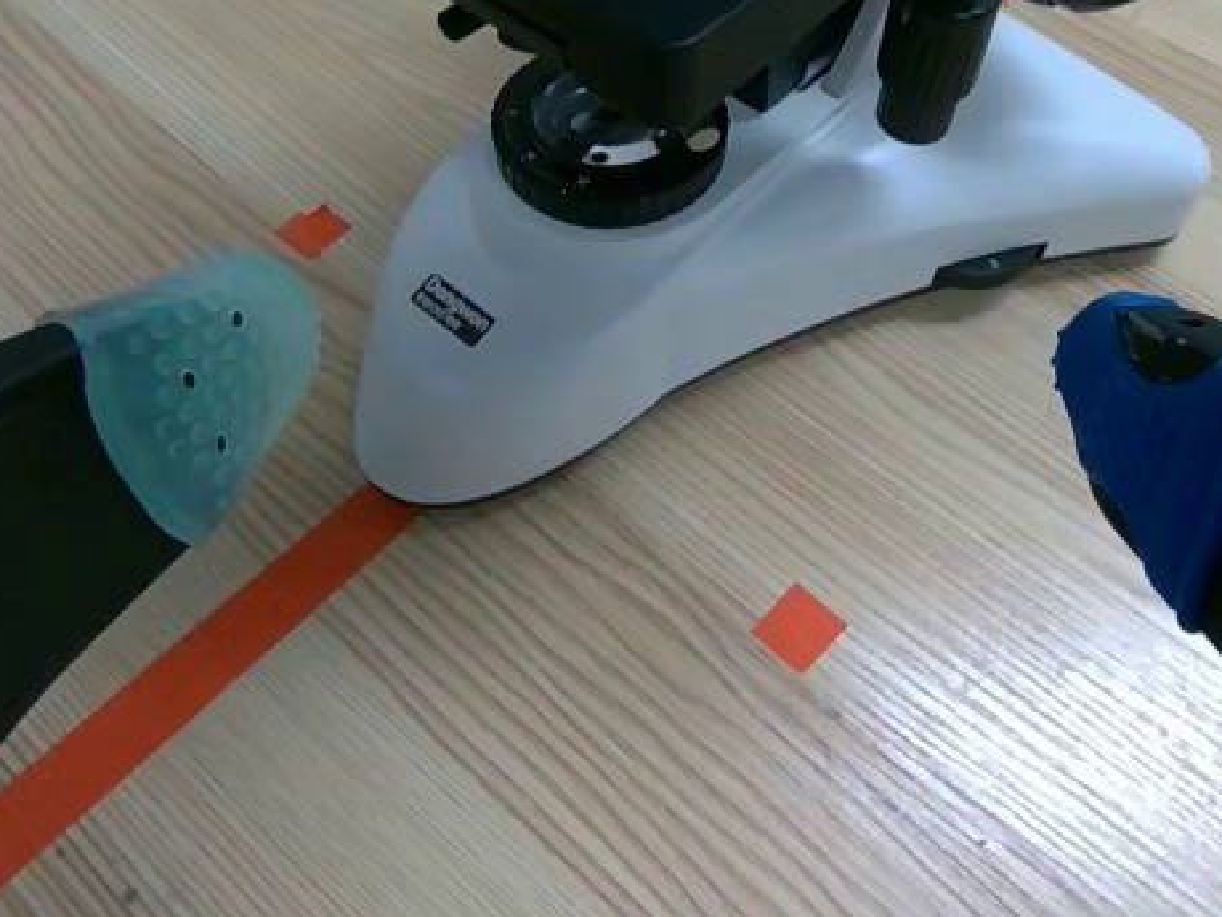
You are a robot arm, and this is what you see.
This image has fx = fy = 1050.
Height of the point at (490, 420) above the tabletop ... 1.6 inches
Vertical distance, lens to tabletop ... 11.2 inches
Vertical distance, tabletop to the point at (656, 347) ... 1.7 inches
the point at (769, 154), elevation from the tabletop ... 2.8 inches
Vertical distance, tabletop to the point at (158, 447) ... 7.7 inches
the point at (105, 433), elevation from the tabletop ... 8.0 inches
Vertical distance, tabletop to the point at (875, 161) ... 2.4 inches
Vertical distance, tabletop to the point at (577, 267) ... 2.7 inches
